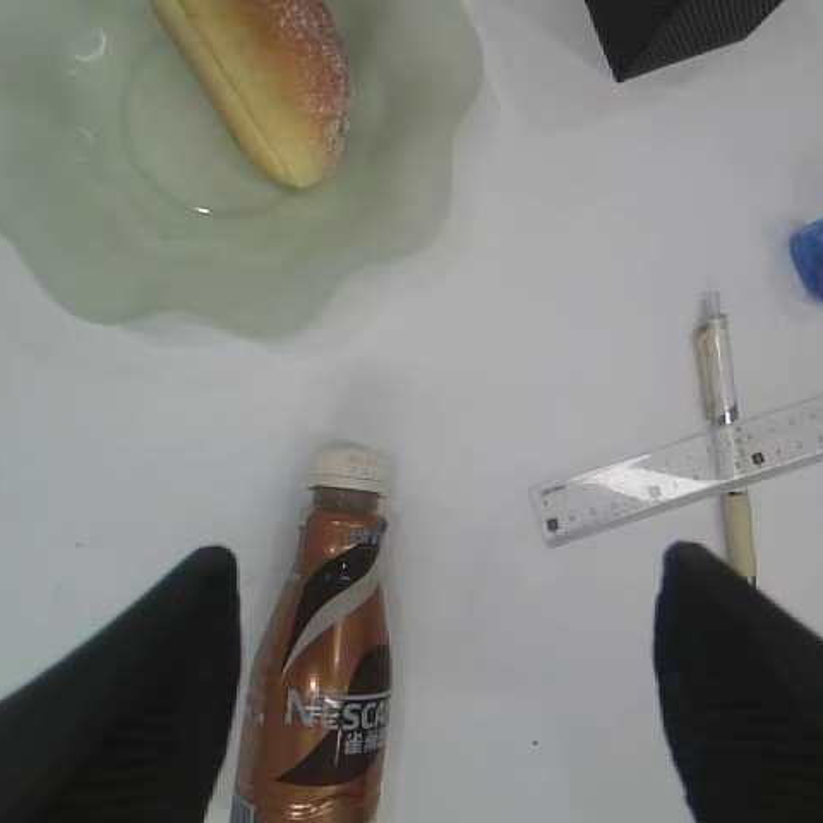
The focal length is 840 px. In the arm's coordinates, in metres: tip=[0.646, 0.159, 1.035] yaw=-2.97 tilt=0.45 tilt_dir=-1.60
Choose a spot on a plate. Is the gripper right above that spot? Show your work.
Plate: at (76, 136)
Spot straight below the gripper: (387, 495)
Error right in the picture ≈ -0.137 m
Error up in the picture ≈ 0.156 m
Picture right, in the arm's axes = (cos(yaw), sin(yaw)) = (cos(-2.97), sin(-2.97)) = (-0.985, -0.171)
Picture up, in the arm's axes = (-sin(yaw), cos(yaw)) = (0.171, -0.985)
Move = error right × picture right + error up × picture up = -0.137 × (-0.985, -0.171) + 0.156 × (0.171, -0.985) = (0.162, -0.130) m
Target = tip + move = (0.646, 0.159) + (0.162, -0.130) = (0.808, 0.029) m
Distance to move = √(0.162² + (-0.130)²) = 0.208 m
Lined up (within 0.02 m)? 0.208 ≥ 0.02, so no
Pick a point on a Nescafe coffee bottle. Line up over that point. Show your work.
Nescafe coffee bottle: at (316, 720)
Spot straight below the gripper: (387, 495)
Error right in the picture ≈ -0.027 m
Error up in the picture ≈ -0.083 m
Picture right, in the arm's axes = (cos(yaw), sin(yaw)) = (cos(-2.97), sin(-2.97)) = (-0.985, -0.171)
Picture up, in the arm's axes = (-sin(yaw), cos(yaw)) = (0.171, -0.985)
Move = error right × picture right + error up × picture up = -0.027 × (-0.985, -0.171) + (-0.083) × (0.171, -0.985) = (0.012, 0.086) m
Target = tip + move = (0.646, 0.159) + (0.012, 0.086) = (0.658, 0.245) m
Distance to move = √(0.012² + 0.086²) = 0.087 m
Lined up before moving (within 0.02 m)? 0.087 ≥ 0.02, so no
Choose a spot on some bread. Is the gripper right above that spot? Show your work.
Bread: at (270, 64)
Spot straight below the gripper: (387, 495)
Error right in the picture ≈ -0.049 m
Error up in the picture ≈ 0.172 m
Picture right, in the arm's axes = (cos(yaw), sin(yaw)) = (cos(-2.97), sin(-2.97)) = (-0.985, -0.171)
Picture up, in the arm's axes = (-sin(yaw), cos(yaw)) = (0.171, -0.985)
Move = error right × picture right + error up × picture up = -0.049 × (-0.985, -0.171) + 0.172 × (0.171, -0.985) = (0.078, -0.161) m
Target = tip + move = (0.646, 0.159) + (0.078, -0.161) = (0.724, -0.002) m
Distance to move = √(0.078² + (-0.161)²) = 0.179 m
Lined up (within 0.02 m)? 0.179 ≥ 0.02, so no
